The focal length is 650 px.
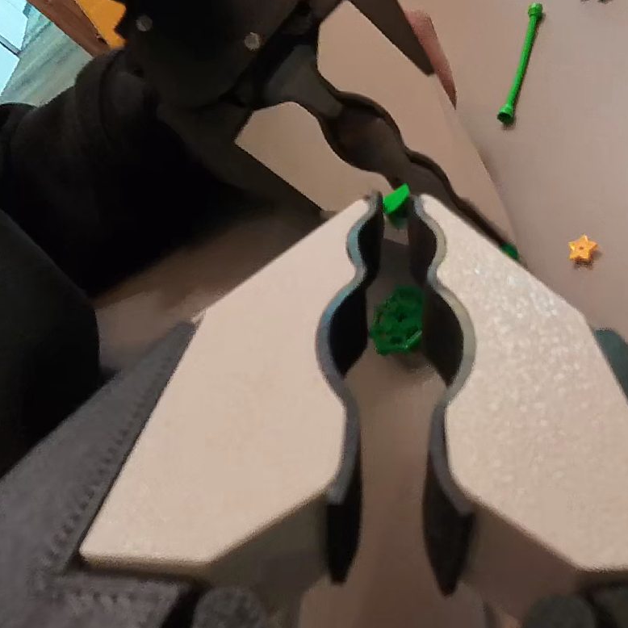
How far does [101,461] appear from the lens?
8.0 cm

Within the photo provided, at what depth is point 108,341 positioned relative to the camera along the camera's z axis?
1.277 ft

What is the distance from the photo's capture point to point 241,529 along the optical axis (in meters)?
0.070

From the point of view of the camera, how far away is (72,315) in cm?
35.0

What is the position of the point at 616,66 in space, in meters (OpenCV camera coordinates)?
(0.121, -0.099, 0.236)

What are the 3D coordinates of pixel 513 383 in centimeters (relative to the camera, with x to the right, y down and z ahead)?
(2.7, 0.9, 8.3)

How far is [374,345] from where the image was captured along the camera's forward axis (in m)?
0.240

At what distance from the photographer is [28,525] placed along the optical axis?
0.242 feet

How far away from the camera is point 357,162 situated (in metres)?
0.232

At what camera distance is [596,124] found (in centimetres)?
22.9

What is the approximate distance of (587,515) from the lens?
67 mm
